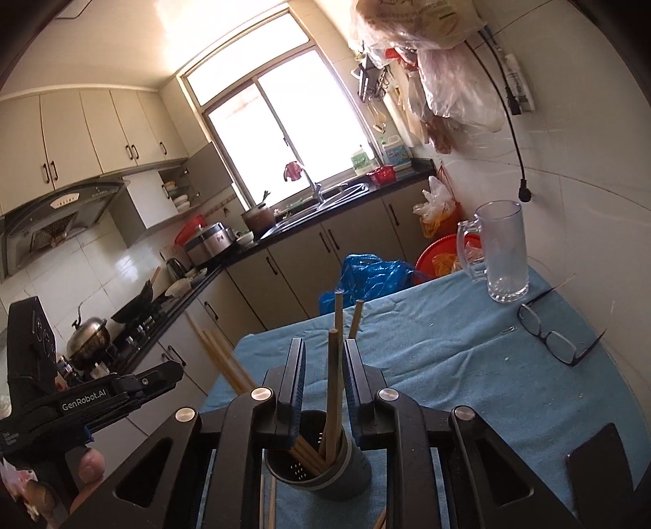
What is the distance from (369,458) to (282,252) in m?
1.344

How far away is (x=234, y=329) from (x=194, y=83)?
220.5cm

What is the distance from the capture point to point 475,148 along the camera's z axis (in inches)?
23.31

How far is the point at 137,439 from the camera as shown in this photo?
2.099 ft

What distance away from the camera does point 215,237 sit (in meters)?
1.552

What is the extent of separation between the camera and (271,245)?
4.868 ft

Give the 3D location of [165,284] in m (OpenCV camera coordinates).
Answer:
(-1.166, 0.021, 1.624)

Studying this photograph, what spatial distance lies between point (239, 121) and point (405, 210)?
1.546 metres

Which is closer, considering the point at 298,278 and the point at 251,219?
the point at 298,278

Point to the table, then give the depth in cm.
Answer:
[447,366], 29.9 cm

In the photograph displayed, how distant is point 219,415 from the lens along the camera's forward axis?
7.0 centimetres

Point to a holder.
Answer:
[325, 467]

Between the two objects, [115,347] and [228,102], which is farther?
[228,102]

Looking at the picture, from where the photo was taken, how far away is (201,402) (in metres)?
1.042

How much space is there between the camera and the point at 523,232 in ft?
0.908

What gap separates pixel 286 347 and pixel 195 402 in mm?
853

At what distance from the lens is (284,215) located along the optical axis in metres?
1.922

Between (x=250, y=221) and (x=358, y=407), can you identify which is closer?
(x=358, y=407)

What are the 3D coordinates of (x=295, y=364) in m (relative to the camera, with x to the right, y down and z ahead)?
(-0.011, 0.034, 0.099)
